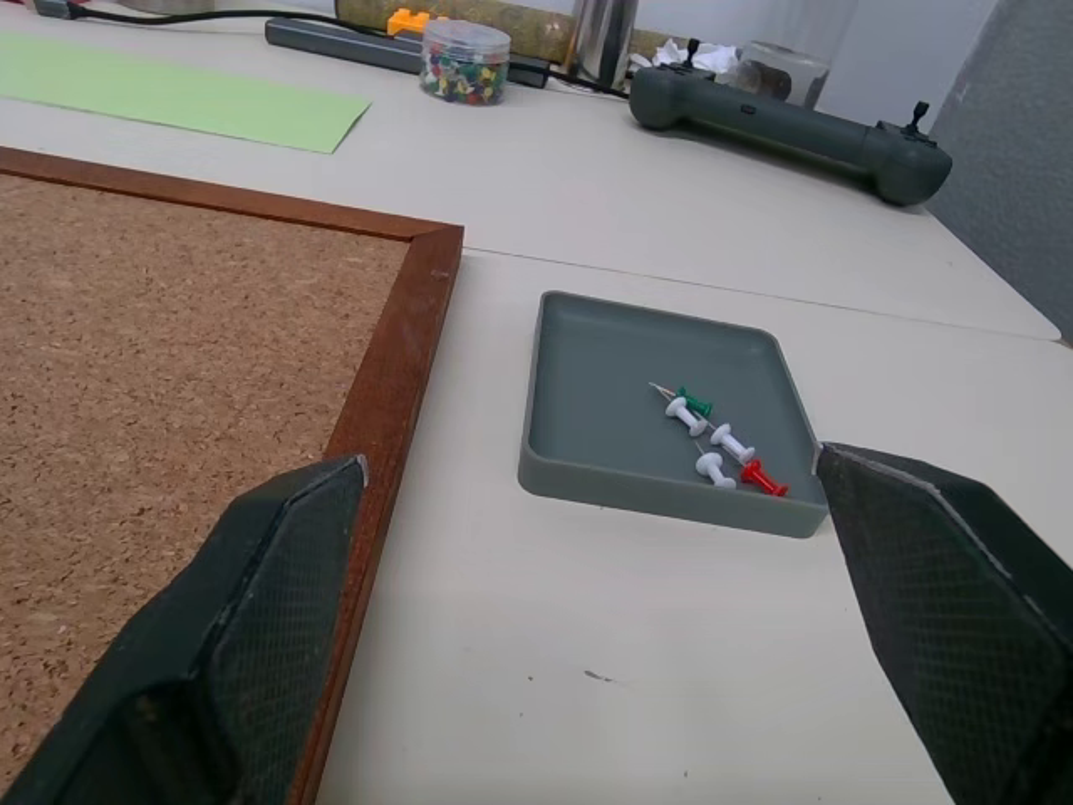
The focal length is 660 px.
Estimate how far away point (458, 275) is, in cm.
26.3
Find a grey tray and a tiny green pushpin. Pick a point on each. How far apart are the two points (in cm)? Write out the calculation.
Grey tray: at (601, 445), depth: about 19.9 cm
Tiny green pushpin: at (701, 410), depth: about 22.2 cm
Difference in the image plane: about 3.8 cm
Depth difference = 22.2 - 19.9 = 2.3 cm
Total distance = sqrt(difference in the image plane^2 + depth difference^2) = sqrt(3.8^2 + 2.3^2) = 4.4 cm
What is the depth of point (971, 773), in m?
0.067
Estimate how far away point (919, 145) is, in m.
0.466
